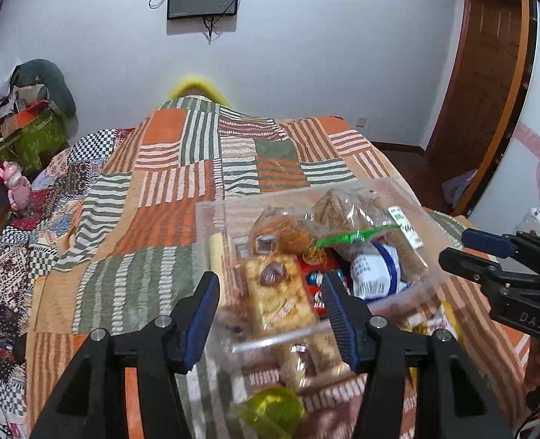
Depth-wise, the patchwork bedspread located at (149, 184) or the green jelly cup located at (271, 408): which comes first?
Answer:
green jelly cup
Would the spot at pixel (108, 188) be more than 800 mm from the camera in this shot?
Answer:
No.
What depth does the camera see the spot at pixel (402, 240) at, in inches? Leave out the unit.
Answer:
8.8
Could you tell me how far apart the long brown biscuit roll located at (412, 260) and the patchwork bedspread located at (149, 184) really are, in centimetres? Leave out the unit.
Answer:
50.9
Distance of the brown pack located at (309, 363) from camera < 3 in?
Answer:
No.
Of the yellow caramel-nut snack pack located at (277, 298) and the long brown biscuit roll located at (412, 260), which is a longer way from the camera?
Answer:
long brown biscuit roll
